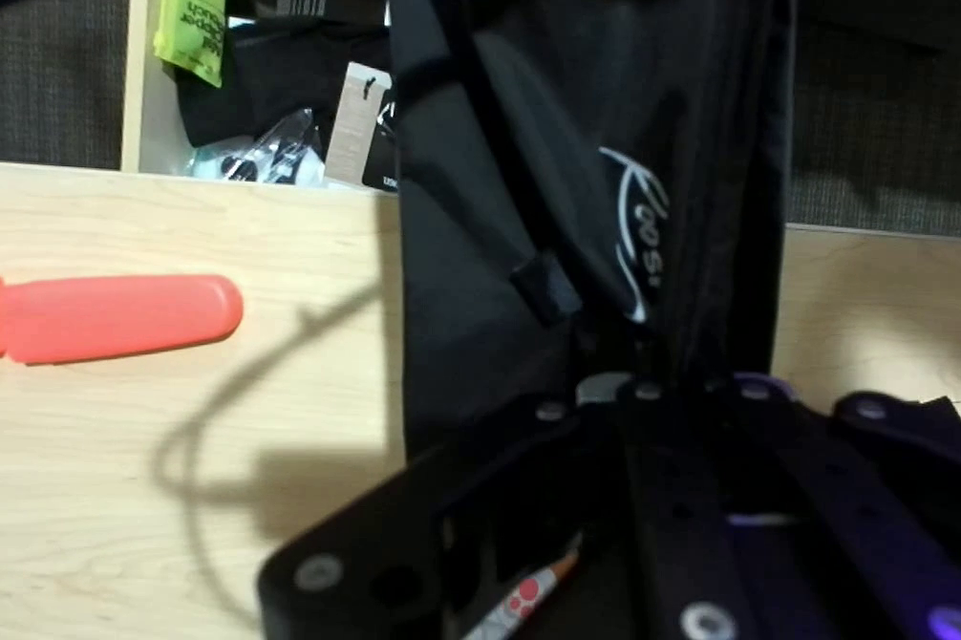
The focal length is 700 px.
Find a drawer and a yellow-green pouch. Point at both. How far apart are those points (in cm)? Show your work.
Drawer: pixel (155, 137), depth ≈ 50.8 cm
Yellow-green pouch: pixel (188, 41), depth ≈ 50.5 cm
Difference in the image plane ≈ 7.3 cm
Depth difference = 50.8 − 50.5 = 0.3 cm
Total distance = √(difference in the image plane² + depth difference²) = √(7.3² + 0.3²) = 7.3 cm
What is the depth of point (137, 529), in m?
0.39
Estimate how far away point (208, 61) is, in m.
0.53
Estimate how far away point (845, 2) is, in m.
1.04
